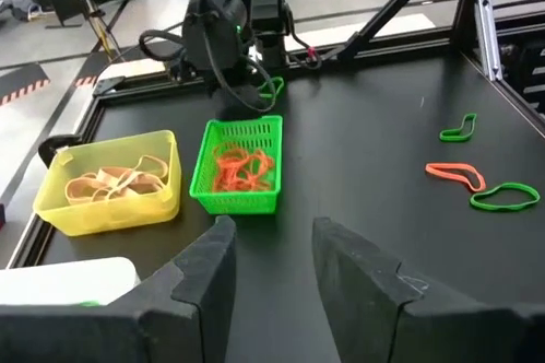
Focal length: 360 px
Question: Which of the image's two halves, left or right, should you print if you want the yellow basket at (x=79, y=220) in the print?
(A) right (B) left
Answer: (B)

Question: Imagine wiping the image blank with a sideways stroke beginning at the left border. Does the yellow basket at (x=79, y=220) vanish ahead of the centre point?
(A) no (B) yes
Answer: (B)

